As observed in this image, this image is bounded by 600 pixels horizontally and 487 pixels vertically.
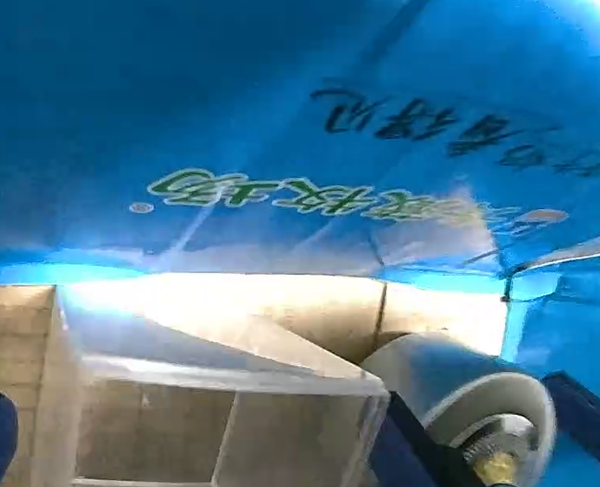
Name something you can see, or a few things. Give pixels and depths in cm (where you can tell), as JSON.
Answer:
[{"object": "open blue carton", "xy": [104, 39]}, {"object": "clear plastic cube box", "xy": [207, 482]}, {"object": "disc", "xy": [517, 435], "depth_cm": 13.0}]

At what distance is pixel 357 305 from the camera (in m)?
0.184

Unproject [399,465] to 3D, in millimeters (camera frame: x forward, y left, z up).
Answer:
(99, -24, -48)

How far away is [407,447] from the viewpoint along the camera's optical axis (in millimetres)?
98

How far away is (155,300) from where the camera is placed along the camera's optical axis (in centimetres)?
15.1

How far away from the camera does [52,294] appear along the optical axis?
137 mm

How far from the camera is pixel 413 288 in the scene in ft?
0.633

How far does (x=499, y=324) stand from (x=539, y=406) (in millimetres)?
80

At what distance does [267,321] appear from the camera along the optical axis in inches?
6.44

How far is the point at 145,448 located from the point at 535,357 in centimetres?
16.4

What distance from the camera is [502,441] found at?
0.421 feet

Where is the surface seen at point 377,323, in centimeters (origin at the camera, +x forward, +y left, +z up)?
(18.9, -3.1, -3.1)

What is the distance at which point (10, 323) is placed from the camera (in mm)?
134

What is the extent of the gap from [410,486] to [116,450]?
0.342 feet
